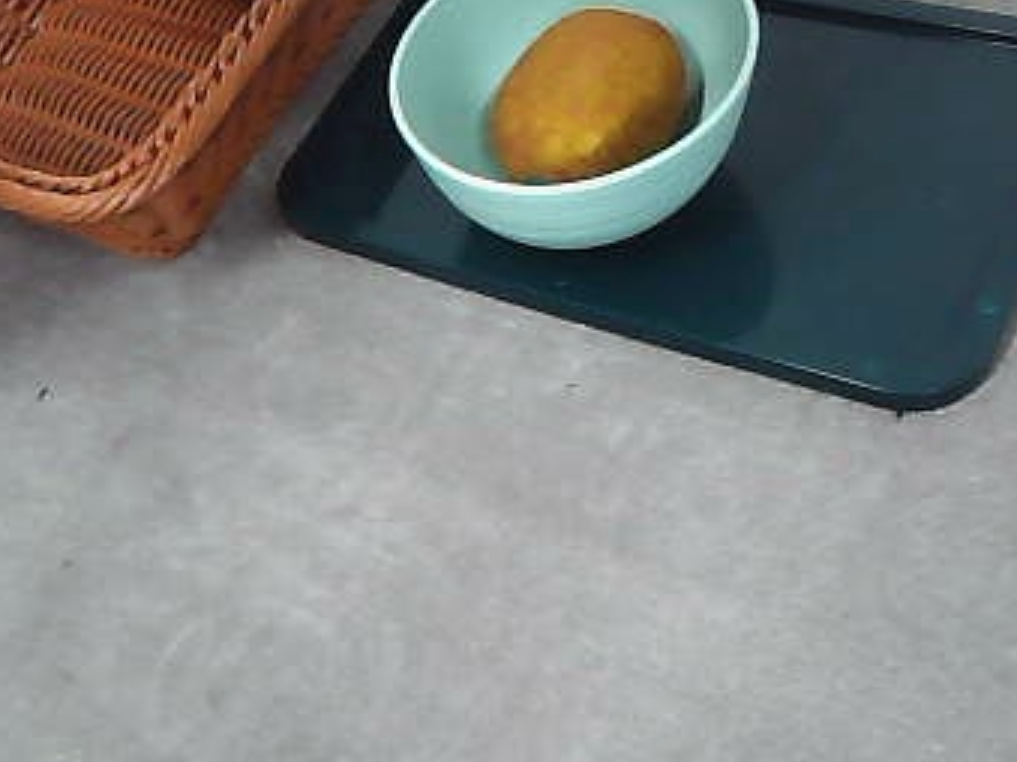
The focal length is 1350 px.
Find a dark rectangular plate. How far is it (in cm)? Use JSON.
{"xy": [853, 259], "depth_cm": 44.1}
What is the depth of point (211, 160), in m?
0.493
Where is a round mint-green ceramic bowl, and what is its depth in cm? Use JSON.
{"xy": [472, 28], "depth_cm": 47.3}
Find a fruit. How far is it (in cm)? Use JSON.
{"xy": [592, 97], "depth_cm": 44.1}
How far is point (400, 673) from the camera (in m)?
0.408
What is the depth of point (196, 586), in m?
0.439
